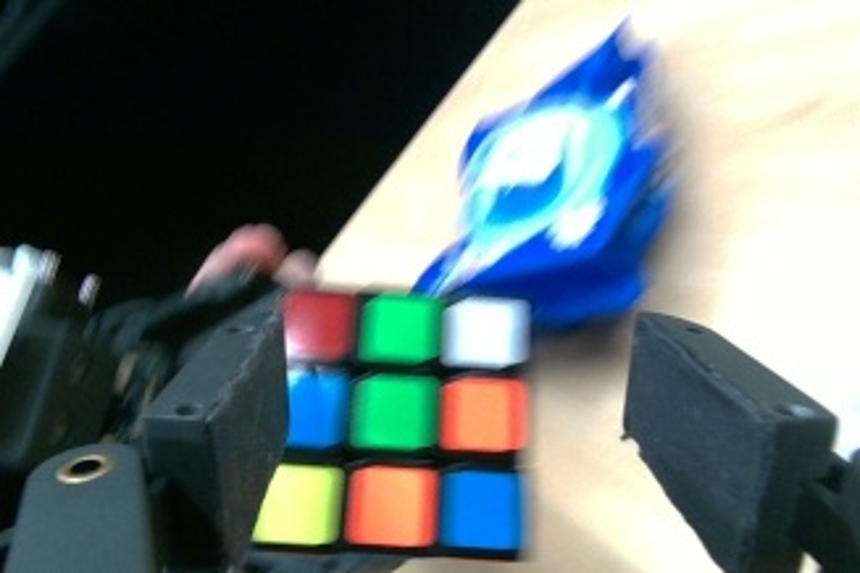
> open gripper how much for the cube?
That'd be about 0.9 inches.
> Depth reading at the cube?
Roughly 6.1 inches.
